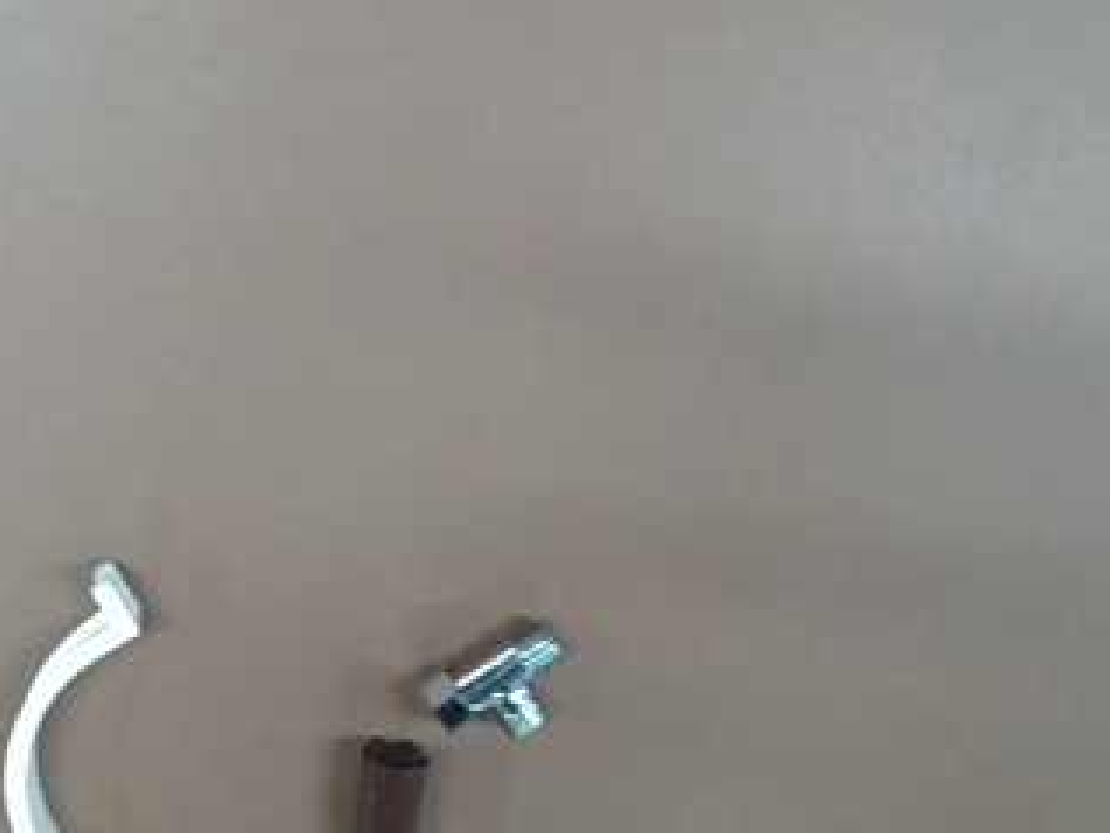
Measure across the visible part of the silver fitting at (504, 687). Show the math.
Physical size ≈ 5.8 cm
Opposite edges: (447, 723), (563, 651)
Size in pixels = √((563 − 447)² + (723 − 651)²) = 137 px
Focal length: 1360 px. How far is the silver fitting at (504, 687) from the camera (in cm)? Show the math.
Distance from the camera = focal length × physical size ÷ size in pixels = 1360 × 5.8 ÷ 137 = 57.6 cm
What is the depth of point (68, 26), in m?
0.505
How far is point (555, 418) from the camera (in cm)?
56.2
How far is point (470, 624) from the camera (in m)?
0.581
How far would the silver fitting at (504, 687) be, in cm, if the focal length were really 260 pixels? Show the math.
Distance from the camera = focal length × physical size ÷ size in pixels = 260 × 5.8 ÷ 137 = 11.0 cm
